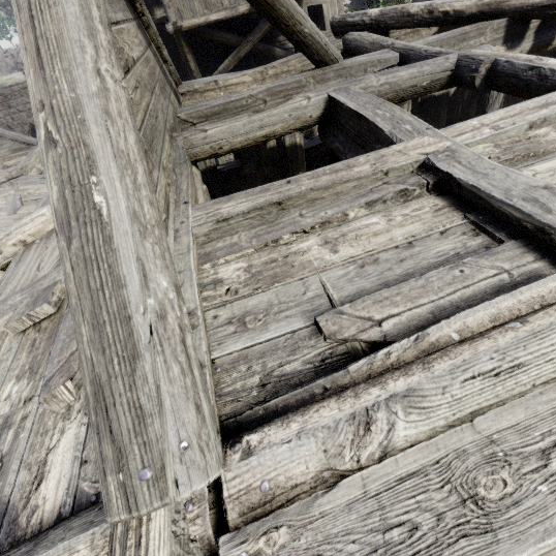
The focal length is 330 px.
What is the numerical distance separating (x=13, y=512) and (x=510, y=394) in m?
2.39

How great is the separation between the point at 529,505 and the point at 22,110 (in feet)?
109

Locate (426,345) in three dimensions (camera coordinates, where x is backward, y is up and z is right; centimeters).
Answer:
(-156, -33, 72)

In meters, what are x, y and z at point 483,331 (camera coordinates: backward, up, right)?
(-1.51, -0.25, 0.97)

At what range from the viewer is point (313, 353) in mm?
1834

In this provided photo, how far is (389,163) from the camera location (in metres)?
2.87

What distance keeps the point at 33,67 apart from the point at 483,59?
16.5 feet

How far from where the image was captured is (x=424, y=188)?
2.66 m

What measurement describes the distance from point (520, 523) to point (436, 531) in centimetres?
25

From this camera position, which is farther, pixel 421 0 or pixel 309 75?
pixel 421 0

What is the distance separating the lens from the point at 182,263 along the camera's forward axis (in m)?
2.42

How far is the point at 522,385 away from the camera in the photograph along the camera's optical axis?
1.26m

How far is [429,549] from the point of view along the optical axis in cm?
99

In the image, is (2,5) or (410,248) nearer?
(410,248)

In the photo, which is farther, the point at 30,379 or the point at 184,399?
the point at 30,379

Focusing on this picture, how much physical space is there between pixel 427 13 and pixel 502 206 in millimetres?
7068

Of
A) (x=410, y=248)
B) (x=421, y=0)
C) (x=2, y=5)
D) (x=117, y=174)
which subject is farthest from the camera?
(x=2, y=5)

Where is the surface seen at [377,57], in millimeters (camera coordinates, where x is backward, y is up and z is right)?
(-5782, 3933, 1789)

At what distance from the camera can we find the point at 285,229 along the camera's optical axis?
263cm

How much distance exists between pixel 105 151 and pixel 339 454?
1606 mm

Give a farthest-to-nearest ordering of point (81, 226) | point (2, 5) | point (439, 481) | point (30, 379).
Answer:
point (2, 5) → point (30, 379) → point (81, 226) → point (439, 481)

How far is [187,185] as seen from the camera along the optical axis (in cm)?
334

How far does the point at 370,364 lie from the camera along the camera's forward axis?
1.58 meters
